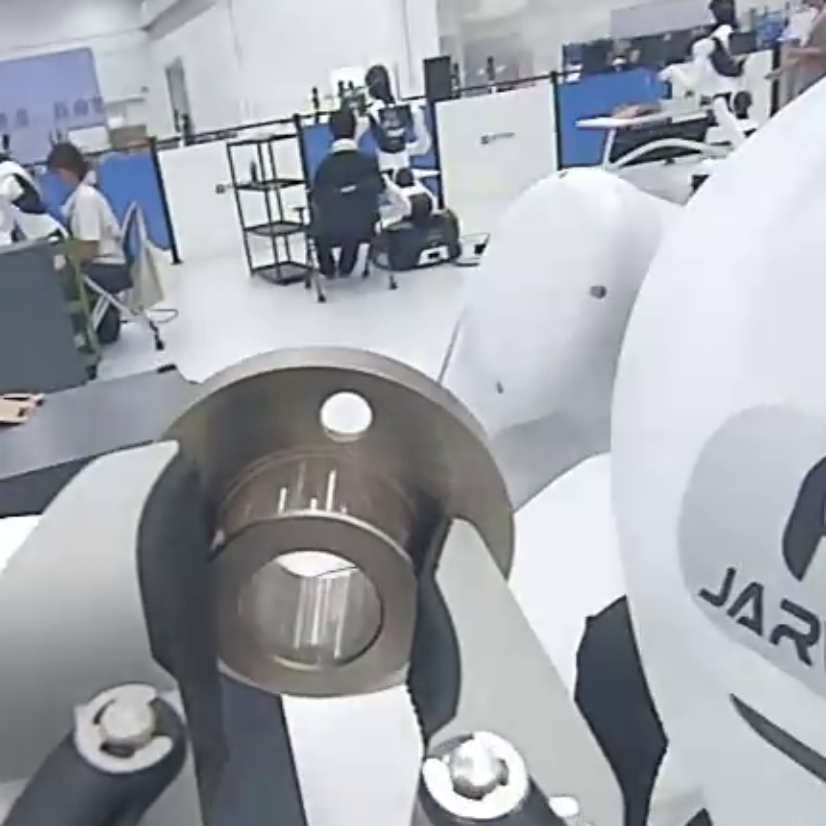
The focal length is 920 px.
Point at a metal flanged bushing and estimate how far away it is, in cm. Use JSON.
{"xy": [339, 465], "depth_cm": 13.7}
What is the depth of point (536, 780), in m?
0.091
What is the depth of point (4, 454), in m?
1.273
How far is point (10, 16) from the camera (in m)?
6.909
